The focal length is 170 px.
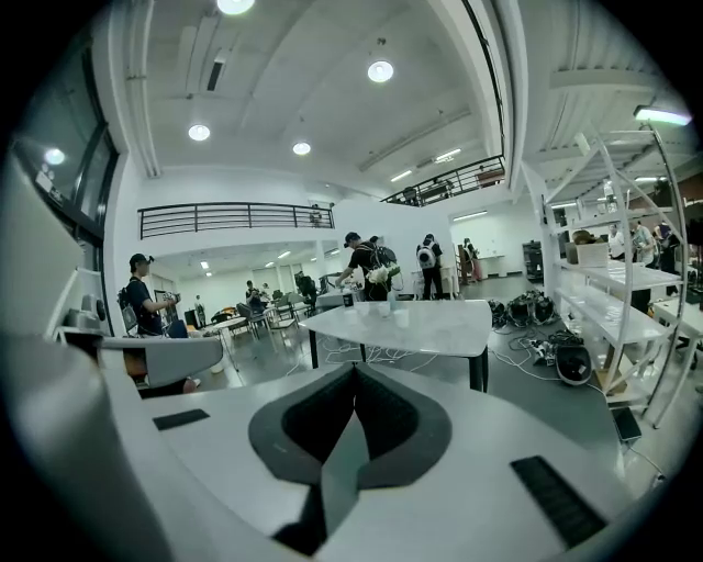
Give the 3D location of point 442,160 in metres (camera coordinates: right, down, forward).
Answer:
(3.149, -4.473, 4.833)

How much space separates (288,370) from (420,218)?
168.12 inches

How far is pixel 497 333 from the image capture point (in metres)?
1.670

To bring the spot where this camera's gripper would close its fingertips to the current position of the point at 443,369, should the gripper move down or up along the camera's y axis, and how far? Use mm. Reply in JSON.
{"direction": "down", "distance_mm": 794}

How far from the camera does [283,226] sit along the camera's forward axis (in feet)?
15.487

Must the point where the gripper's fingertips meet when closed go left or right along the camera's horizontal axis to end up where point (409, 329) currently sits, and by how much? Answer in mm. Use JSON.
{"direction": "right", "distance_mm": 247}

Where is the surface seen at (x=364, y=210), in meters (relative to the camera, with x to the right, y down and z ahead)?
(0.266, -2.288, 4.928)

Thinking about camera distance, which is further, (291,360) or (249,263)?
(249,263)

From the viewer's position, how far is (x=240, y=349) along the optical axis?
2.757 m

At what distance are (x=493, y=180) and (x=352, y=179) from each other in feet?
16.992

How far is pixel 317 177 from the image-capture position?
5330 mm

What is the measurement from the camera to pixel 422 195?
503.0cm

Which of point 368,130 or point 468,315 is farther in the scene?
point 368,130

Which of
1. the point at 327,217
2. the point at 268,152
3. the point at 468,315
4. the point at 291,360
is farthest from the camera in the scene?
the point at 327,217

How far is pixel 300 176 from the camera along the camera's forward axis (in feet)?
16.415

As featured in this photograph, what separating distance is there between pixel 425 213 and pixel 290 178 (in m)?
4.551

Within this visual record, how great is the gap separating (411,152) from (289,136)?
4.417 meters

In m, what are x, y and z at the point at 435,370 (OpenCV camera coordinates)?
(0.785, 0.859, 1.433)

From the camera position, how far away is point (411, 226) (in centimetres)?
408.4

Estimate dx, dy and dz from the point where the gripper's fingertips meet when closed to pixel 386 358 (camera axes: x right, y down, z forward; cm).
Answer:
(36.0, 81.8, 170.6)

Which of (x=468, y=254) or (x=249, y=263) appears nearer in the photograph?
(x=468, y=254)

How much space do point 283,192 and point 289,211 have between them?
732 mm

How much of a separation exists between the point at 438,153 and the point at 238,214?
23.051ft

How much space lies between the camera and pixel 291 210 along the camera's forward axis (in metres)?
4.969

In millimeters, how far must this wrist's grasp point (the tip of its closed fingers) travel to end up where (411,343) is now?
560

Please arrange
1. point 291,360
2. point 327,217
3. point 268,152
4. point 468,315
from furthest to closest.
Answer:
point 327,217 > point 268,152 > point 291,360 > point 468,315

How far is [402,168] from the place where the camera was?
5836 millimetres
